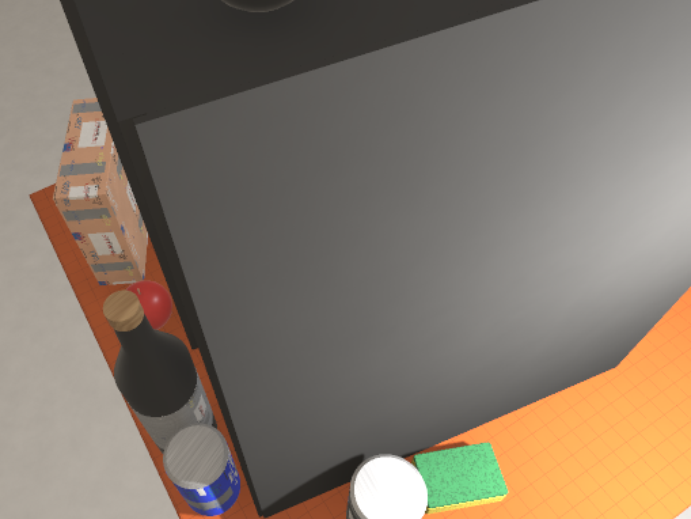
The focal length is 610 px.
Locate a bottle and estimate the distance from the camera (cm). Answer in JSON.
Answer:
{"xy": [155, 372], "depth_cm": 53.6}

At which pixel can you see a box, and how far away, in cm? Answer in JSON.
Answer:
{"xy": [99, 199], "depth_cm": 69.5}

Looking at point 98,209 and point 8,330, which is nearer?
point 98,209

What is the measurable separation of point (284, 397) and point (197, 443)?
214 mm

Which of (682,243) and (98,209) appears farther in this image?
(98,209)

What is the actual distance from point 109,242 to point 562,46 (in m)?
0.639

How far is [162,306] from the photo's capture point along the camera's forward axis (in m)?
0.766

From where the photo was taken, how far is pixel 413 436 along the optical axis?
0.661m

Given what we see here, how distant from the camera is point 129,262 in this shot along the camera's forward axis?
2.638 feet

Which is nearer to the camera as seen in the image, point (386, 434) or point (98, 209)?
point (386, 434)

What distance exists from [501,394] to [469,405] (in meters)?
0.044

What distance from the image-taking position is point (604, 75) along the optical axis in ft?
0.978

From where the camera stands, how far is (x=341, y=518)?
2.225ft

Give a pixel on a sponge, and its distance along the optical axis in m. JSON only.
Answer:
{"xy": [460, 477], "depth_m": 0.679}

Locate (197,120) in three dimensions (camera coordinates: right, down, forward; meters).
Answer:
(-0.052, -0.049, 0.207)

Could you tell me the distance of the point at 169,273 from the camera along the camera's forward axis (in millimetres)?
640

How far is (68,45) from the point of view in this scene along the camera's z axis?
2.299 m

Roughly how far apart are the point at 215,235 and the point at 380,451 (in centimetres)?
45.9

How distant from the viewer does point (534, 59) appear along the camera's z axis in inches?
10.46

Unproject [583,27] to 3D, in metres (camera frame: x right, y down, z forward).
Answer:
(0.097, -0.096, 0.264)
